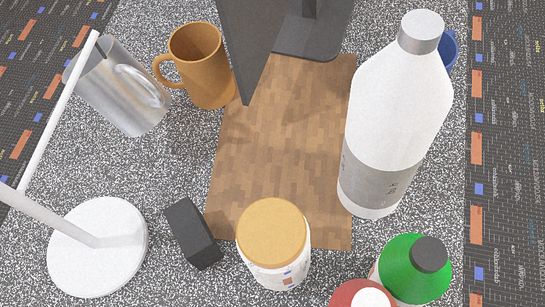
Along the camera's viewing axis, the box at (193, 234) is 49 centimeters out.
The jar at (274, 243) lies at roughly 41 centimeters from the camera.
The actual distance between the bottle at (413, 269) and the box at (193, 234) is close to 25 centimeters.
